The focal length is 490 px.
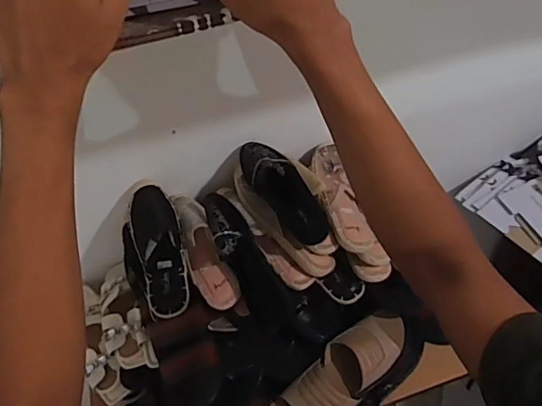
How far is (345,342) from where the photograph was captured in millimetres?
872

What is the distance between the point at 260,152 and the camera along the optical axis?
0.887 metres

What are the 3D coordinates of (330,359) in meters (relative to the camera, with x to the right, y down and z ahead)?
(0.108, 0.285, 0.888)

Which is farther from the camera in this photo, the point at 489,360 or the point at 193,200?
the point at 193,200

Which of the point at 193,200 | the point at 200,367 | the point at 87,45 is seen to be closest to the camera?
the point at 87,45

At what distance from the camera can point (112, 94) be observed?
0.773 metres

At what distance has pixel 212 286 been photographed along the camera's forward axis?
0.836 m

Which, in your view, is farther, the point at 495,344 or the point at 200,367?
the point at 200,367

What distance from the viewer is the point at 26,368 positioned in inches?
13.29

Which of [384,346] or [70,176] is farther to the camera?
[384,346]

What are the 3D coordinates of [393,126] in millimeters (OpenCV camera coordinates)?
(102, -64, 407)

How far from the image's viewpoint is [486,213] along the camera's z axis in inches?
44.55

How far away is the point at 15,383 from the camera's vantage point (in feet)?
1.090

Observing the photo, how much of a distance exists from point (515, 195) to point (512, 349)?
868mm

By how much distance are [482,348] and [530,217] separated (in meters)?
0.842

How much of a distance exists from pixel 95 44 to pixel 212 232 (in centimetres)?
51.3

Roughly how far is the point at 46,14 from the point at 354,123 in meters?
0.234

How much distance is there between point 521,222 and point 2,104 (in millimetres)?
1082

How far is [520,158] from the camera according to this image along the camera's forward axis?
1.237m

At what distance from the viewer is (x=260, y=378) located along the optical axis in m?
0.894

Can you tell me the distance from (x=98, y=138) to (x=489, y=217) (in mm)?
865

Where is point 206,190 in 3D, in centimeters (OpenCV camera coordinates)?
(-12.6, -2.4, 95.4)

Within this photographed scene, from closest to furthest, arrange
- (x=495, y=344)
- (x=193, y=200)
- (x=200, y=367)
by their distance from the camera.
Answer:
(x=495, y=344) → (x=200, y=367) → (x=193, y=200)
